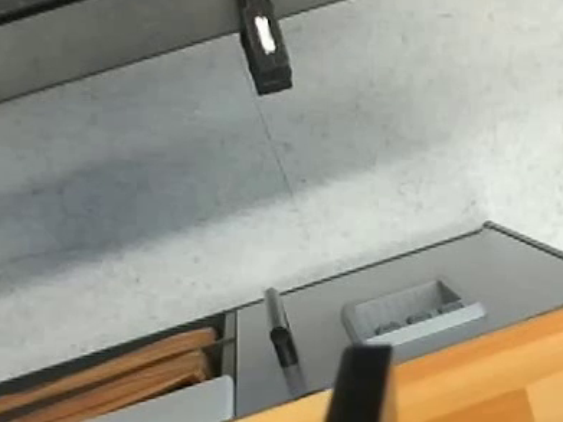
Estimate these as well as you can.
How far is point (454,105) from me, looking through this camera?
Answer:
approximately 130 cm
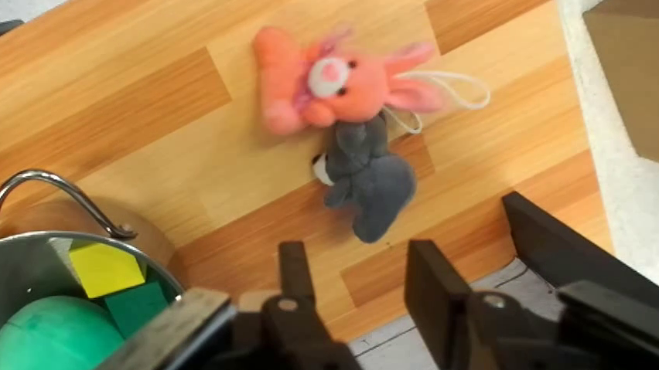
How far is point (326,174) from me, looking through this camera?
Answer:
approximately 31 cm
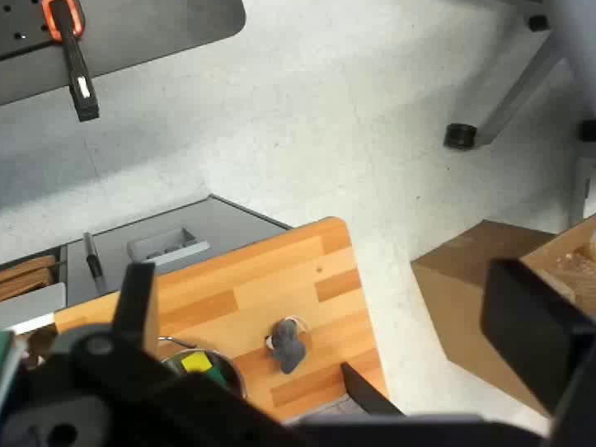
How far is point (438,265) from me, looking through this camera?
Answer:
approximately 146 cm
